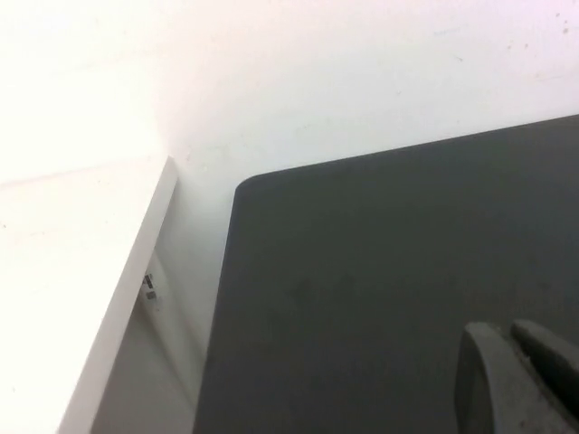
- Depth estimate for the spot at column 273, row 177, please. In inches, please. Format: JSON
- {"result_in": 26.1}
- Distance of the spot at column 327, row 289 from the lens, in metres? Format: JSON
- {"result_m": 0.504}
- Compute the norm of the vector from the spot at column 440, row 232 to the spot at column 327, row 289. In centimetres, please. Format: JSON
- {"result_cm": 12.6}
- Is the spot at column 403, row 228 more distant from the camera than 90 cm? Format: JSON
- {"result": false}
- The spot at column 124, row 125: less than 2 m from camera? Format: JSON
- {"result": true}
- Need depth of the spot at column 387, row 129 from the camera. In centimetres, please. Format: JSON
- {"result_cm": 62.9}
